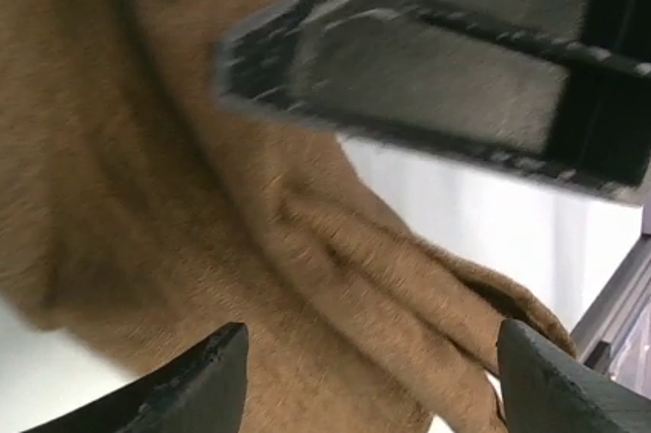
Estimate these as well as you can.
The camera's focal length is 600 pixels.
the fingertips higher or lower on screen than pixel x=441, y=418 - higher
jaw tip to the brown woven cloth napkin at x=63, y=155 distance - 8.0 centimeters
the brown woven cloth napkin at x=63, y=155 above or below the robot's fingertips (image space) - above
